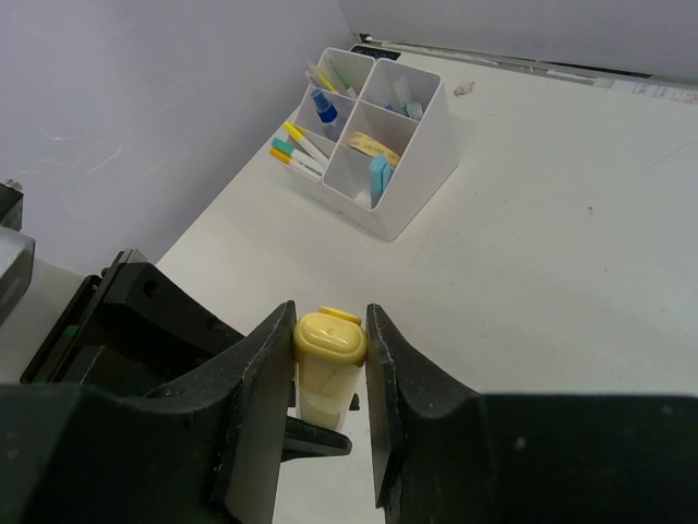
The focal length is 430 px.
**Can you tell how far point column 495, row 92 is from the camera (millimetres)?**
583 mm

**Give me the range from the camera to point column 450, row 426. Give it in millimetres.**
44 mm

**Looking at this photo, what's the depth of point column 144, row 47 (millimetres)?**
581 mm

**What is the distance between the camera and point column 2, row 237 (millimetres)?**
122 mm

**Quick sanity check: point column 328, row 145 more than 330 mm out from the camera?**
Yes

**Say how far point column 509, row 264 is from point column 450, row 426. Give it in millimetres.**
444 mm

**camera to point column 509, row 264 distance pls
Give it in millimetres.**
456 mm

